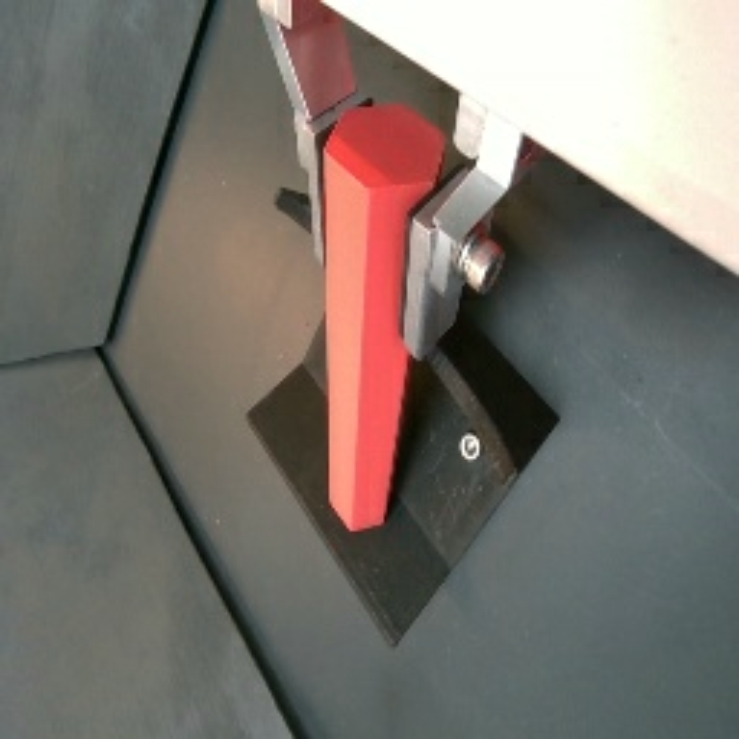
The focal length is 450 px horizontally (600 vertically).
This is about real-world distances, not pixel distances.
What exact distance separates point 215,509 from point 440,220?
0.277 m

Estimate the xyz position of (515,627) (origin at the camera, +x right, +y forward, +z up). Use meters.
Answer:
(0.074, 0.215, -0.093)

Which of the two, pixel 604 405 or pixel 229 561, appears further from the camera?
pixel 229 561

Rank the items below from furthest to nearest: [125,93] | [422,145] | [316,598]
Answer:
[125,93] > [316,598] > [422,145]

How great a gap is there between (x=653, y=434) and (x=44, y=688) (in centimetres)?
37.7

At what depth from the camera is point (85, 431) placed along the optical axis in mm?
364

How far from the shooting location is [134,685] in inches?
11.74

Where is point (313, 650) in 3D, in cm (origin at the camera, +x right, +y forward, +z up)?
(-3.1, 28.7, -13.5)

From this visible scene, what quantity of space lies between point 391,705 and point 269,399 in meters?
0.149

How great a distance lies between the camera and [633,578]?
18.7 centimetres

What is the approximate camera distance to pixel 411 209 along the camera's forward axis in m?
0.116

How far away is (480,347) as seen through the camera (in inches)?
8.03

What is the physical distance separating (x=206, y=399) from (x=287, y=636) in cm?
13.5

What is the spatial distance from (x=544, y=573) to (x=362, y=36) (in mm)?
222

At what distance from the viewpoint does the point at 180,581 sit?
1.054ft

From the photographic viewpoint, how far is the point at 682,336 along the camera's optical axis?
172mm

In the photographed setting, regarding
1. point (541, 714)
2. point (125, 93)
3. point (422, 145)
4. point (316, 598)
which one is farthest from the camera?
point (125, 93)

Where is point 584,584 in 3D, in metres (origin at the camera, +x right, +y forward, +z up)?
(0.099, 0.197, -0.071)

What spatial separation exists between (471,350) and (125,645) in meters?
0.280

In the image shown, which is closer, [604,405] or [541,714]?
[604,405]

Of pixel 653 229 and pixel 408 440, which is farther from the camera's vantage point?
pixel 408 440

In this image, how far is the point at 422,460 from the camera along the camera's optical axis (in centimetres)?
22.8

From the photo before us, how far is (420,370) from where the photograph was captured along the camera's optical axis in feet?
0.739
